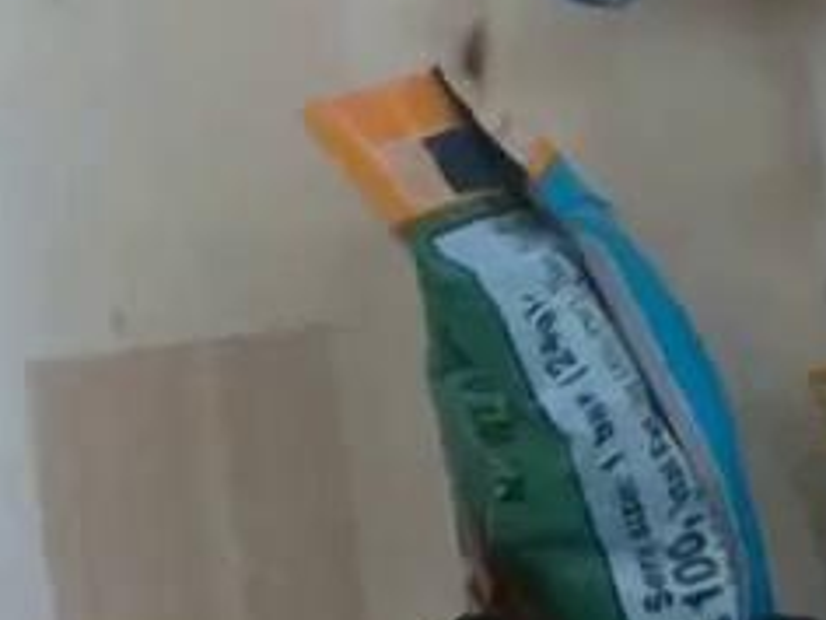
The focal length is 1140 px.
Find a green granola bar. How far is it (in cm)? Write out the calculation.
Pixel: (593, 586)
Opposite edges: (498, 616), (762, 547)
Size in the image = sqrt((762 - 498)^2 + (616 - 547)^2) = 273 px
Physical size ≈ 2.3 cm
Depth = focal length * physical size / size in the image = 1140 * 2.3 / 273 = 9.6 cm
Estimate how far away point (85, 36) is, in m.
0.125
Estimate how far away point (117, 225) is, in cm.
12.6
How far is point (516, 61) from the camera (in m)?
0.115
